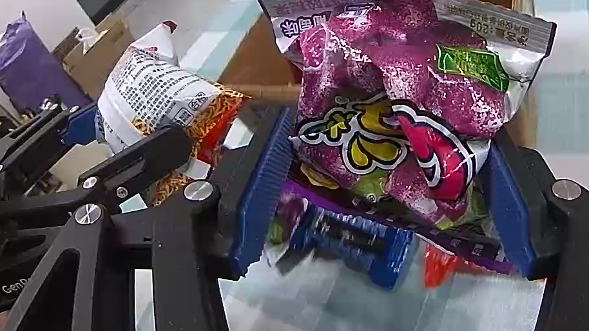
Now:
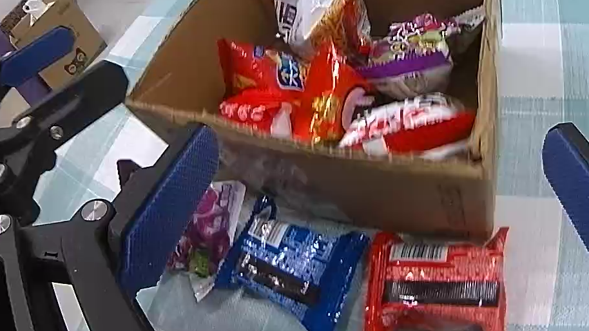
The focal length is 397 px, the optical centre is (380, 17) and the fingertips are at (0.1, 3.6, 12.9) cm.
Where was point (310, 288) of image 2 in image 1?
[376, 240]
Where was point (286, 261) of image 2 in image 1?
[355, 218]
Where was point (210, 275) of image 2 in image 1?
[283, 241]
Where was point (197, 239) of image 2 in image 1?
[278, 207]
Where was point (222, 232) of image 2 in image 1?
[297, 199]
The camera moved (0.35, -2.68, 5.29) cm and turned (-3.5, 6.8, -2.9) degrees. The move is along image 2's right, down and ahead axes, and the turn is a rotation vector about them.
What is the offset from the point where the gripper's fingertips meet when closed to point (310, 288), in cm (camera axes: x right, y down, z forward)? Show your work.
Same point in image 1: (376, 240)
Lens distortion: too large to triangulate
Depth ≈ 19.1 cm
Right of the camera ≈ -4.2 cm
Down from the camera ≈ 16.0 cm
Offset = (right, down, depth) - fingertips = (-4.2, 16.0, 19.1) - (0.1, 3.6, 12.9) = (-4.3, 12.4, 6.2) cm
Would the fingertips close on that exact spot? no
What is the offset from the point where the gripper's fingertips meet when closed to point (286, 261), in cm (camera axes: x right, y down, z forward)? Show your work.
Same point in image 1: (355, 218)
Lens distortion: too large to triangulate
Depth ≈ 20.4 cm
Right of the camera ≈ -5.8 cm
Down from the camera ≈ 14.9 cm
Offset = (right, down, depth) - fingertips = (-5.8, 14.9, 20.4) - (0.1, 3.6, 12.9) = (-5.9, 11.3, 7.5) cm
Would the fingertips close on that exact spot? no
